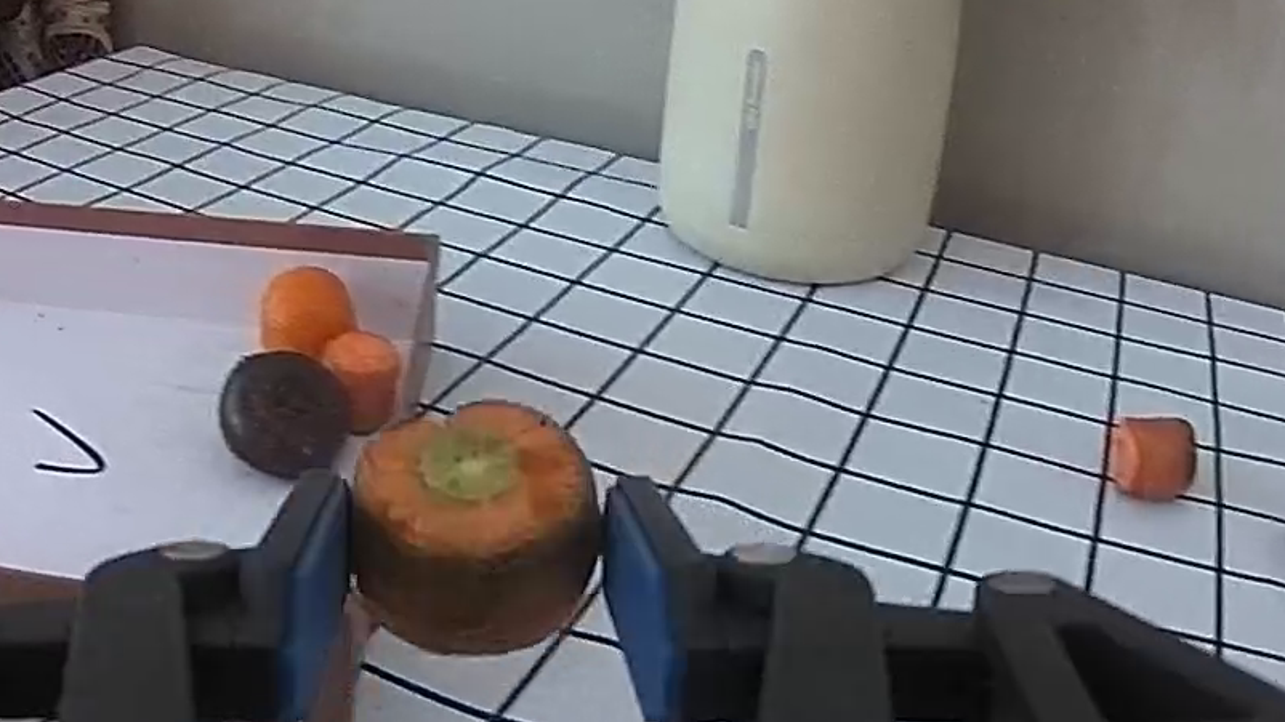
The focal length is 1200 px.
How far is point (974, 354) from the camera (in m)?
0.473
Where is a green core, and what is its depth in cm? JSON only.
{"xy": [468, 461], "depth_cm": 14.1}
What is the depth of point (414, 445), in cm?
14.3
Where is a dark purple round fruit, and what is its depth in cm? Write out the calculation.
Position in the image: (281, 409)
Endpoints: (218, 415), (348, 415)
Span in the image = 348 − 218 = 130 px
Real span ≈ 4.2 cm
Distance from the camera = focal length × real span ÷ span in the image = 1200 × 4.2 ÷ 130 = 38.8 cm
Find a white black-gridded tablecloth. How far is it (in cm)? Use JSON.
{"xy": [990, 417], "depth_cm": 42.7}
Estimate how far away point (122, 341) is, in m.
0.452
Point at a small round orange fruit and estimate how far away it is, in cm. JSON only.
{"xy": [305, 309], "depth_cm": 42.5}
